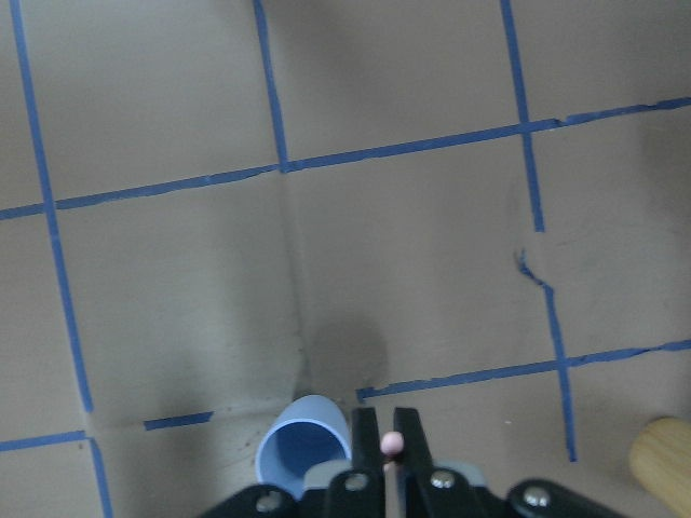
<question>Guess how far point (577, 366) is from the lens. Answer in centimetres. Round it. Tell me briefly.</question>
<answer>Looks like 50 cm.</answer>
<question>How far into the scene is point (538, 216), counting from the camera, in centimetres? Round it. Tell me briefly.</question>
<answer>Looks like 49 cm.</answer>
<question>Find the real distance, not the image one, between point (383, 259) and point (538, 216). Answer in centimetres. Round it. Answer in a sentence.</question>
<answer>The distance is about 16 cm.</answer>
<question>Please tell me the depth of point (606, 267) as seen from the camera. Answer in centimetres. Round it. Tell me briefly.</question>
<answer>About 49 cm from the camera.</answer>
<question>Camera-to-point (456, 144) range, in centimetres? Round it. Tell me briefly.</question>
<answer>49 cm or so.</answer>
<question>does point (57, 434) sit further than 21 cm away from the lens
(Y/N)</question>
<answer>Y</answer>
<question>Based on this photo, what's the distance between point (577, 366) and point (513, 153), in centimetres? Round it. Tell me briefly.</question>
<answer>About 22 cm.</answer>
